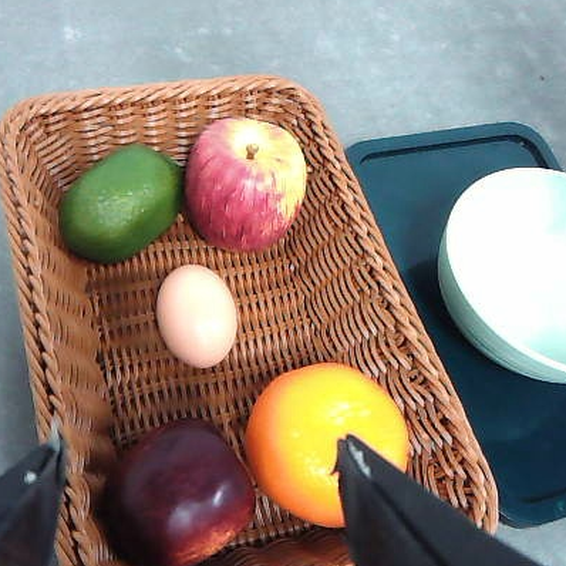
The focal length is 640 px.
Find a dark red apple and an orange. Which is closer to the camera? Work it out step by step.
Dark red apple: at (181, 498), depth: about 27.6 cm
Orange: at (317, 403), depth: about 30.4 cm
Depths: 27.6 < 30.4
Closer to the camera: dark red apple
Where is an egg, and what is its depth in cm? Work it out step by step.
Location: (196, 309)
Edge pixels: (196, 265), (196, 367)
Size in the image = 367 - 265 = 102 px
True size: about 5.8 cm
Depth = focal length * true size / size in the image = 640 * 5.8 / 102 = 36.4 cm
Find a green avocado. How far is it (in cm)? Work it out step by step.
Location: (124, 202)
Edge pixels: (69, 247), (172, 162)
Size in the image = sqrt((172 - 69)^2 + (247 - 162)^2) = 134 px
True size: about 7.7 cm
Depth = focal length * true size / size in the image = 640 * 7.7 / 134 = 36.8 cm
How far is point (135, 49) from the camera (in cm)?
49.9
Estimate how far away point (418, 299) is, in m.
0.421
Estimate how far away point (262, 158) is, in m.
0.356
